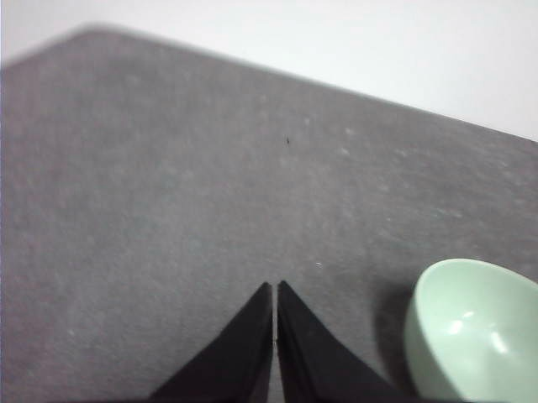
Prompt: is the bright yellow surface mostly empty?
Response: the surface is mostly empty, but it's dark grey rather than yellow.

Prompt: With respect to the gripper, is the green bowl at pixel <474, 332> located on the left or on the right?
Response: right

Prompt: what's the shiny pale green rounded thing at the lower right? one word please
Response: bowl

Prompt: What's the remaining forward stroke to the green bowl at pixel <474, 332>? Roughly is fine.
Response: 125 mm

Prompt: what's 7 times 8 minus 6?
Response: it's 50.

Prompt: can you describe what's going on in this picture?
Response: a mostly empty, dark grey speckled surface fills the view, with a plain pale background behind it. a pale green bowl is partly visible at the lower right, and the dark tips of a gripper poke in at the bottom.

